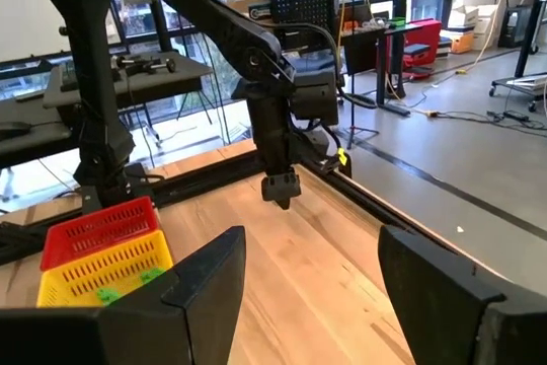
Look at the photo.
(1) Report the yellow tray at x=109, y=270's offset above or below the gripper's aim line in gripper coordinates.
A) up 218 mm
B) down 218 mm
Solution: B)
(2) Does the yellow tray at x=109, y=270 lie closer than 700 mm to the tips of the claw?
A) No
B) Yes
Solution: B)
